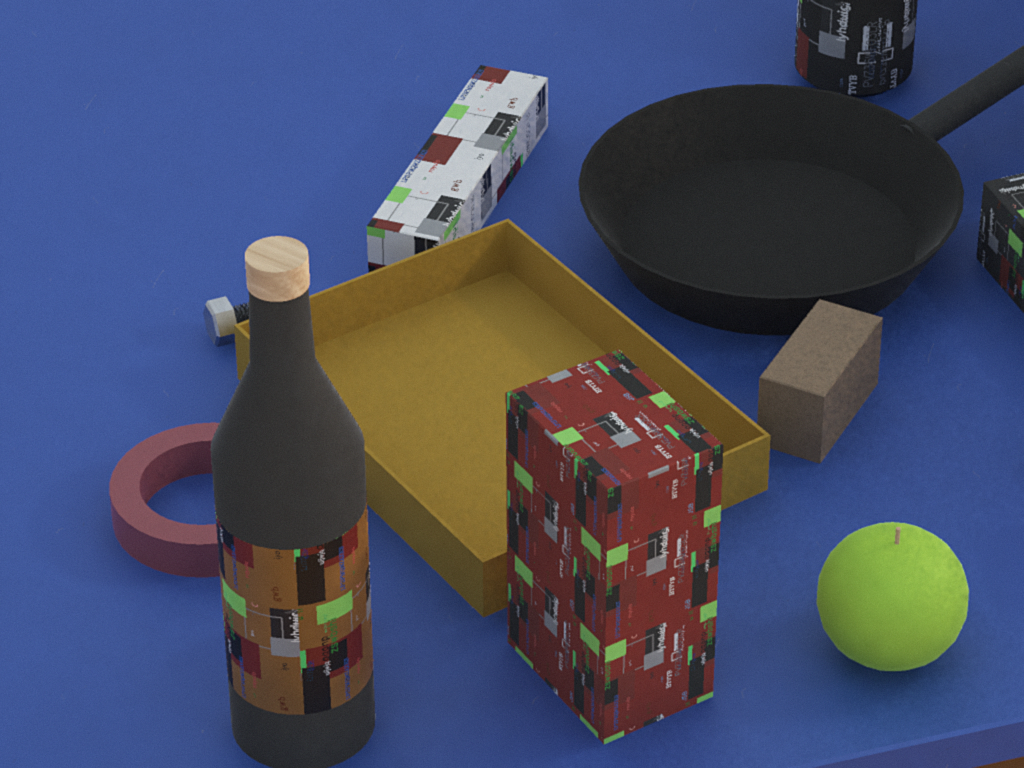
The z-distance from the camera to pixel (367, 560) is 1.71 m.
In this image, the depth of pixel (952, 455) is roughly 1.96 m.
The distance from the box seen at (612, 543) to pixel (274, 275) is 0.23 m.
